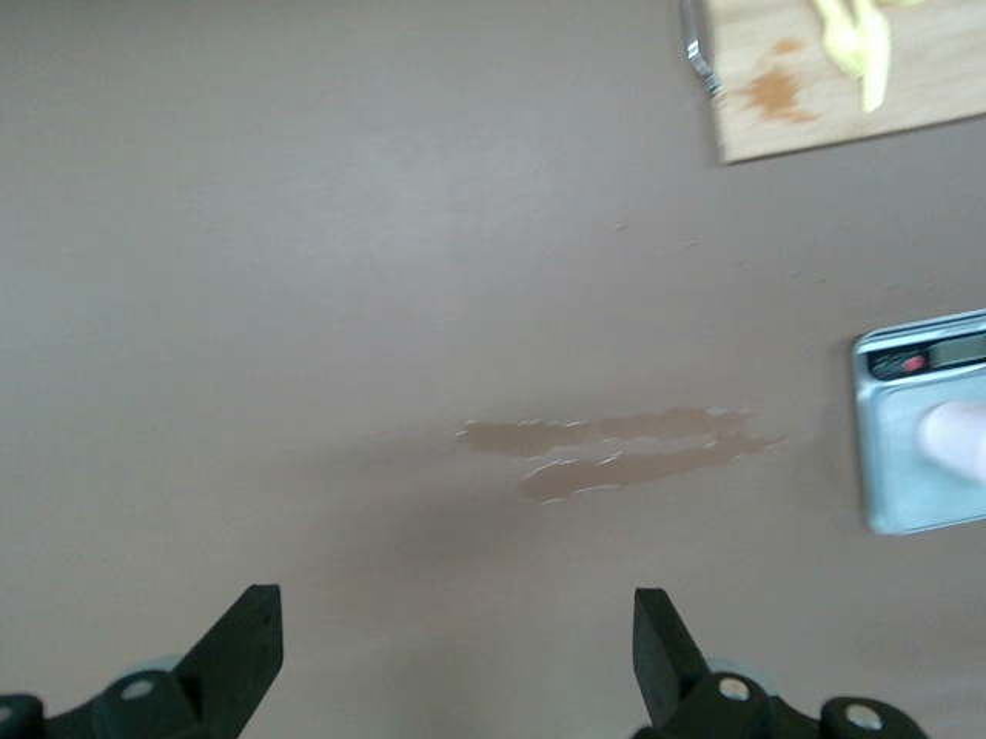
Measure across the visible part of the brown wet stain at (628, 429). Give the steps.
True span ≈ 27.6 cm
Edge pixels: (460, 441), (742, 422)
Apparent span = √((742 − 460)² + (441 − 422)²) = 283 px
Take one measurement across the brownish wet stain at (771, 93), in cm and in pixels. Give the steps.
True span ≈ 4.8 cm
Edge pixels: (761, 74), (787, 121)
Apparent span = √((787 − 761)² + (121 − 74)²) = 54 px
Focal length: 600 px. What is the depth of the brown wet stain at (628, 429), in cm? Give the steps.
Depth = focal length × true span ÷ apparent span = 600 × 27.6 ÷ 283 = 58.5 cm
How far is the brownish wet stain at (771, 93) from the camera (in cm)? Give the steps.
Depth = focal length × true span ÷ apparent span = 600 × 4.8 ÷ 54 = 53.3 cm
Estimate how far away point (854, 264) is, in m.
0.565
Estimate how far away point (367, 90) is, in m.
0.518
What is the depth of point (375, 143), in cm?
52.5
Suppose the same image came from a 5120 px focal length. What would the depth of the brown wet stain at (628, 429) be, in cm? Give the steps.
Depth = focal length × true span ÷ apparent span = 5120 × 27.6 ÷ 283 = 499.3 cm
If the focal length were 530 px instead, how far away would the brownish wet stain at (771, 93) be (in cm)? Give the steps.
Depth = focal length × true span ÷ apparent span = 530 × 4.8 ÷ 54 = 47.1 cm
